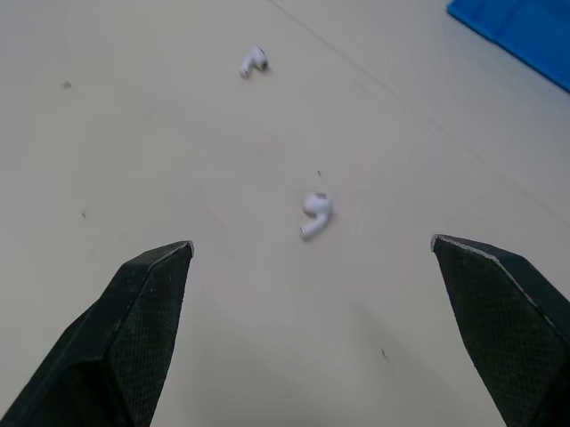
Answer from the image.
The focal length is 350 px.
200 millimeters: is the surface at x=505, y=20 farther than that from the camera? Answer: Yep
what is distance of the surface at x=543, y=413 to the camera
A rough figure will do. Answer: 60 millimeters
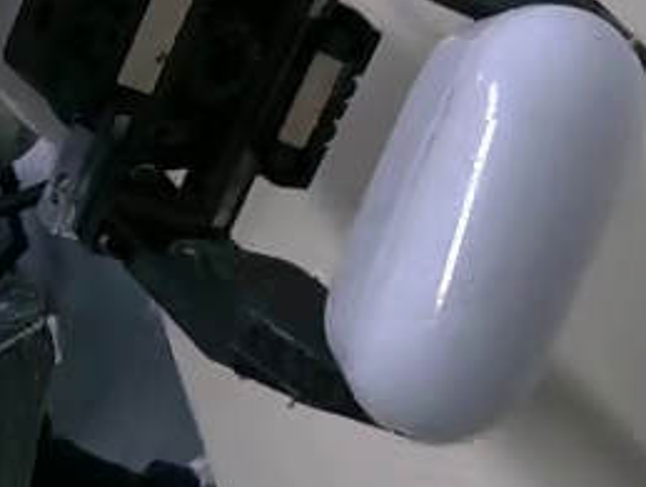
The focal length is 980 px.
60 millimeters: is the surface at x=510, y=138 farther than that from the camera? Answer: Yep
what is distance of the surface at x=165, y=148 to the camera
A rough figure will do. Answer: 181 millimeters
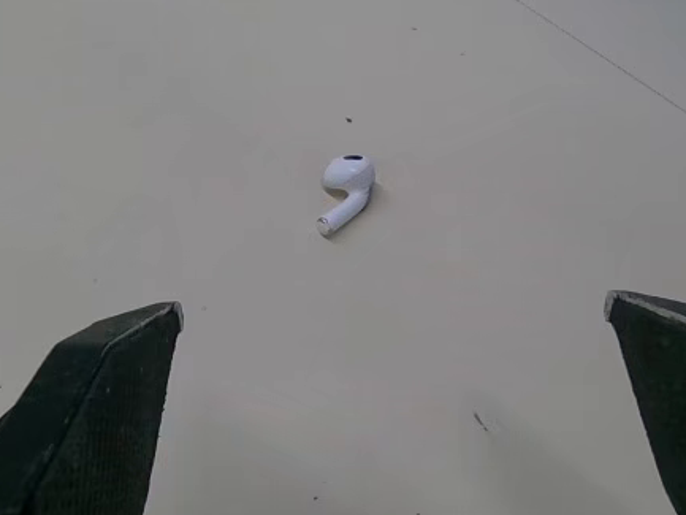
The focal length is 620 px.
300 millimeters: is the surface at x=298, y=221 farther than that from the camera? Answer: Nope
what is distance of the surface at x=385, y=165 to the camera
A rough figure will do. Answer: 225 millimeters
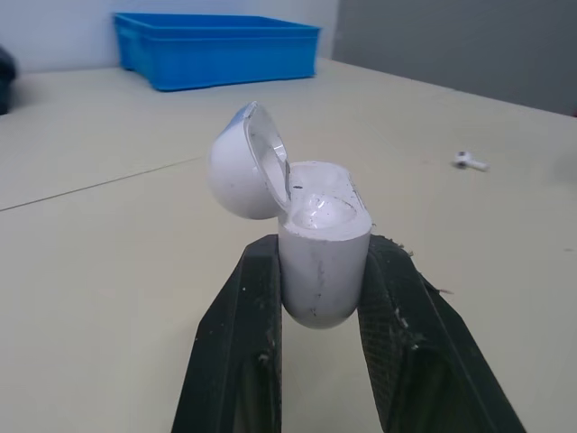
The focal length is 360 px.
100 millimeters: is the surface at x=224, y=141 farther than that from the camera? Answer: Nope
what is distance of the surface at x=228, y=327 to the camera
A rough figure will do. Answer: 63 millimeters
